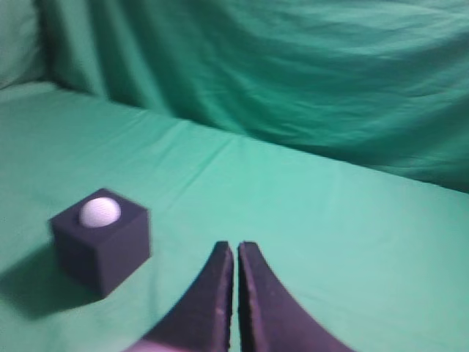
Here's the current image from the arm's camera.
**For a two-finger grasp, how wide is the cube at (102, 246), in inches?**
4.6 in

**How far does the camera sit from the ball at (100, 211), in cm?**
41.3 cm

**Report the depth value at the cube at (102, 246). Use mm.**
389 mm

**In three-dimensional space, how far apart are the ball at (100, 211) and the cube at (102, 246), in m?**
0.044 m

